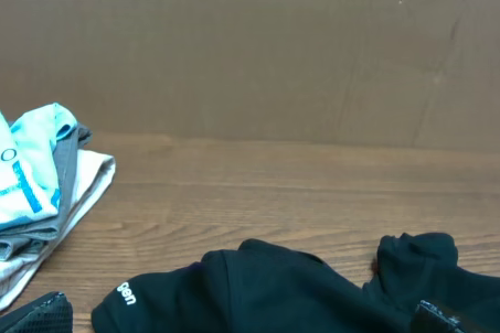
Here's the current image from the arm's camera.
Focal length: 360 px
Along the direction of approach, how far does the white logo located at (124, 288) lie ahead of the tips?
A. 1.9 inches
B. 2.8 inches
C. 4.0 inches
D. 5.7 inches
D
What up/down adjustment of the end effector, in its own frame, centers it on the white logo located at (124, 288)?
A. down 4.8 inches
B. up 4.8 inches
A
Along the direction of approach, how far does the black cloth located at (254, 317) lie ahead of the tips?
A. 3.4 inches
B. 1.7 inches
A
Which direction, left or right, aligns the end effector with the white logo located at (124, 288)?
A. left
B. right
A
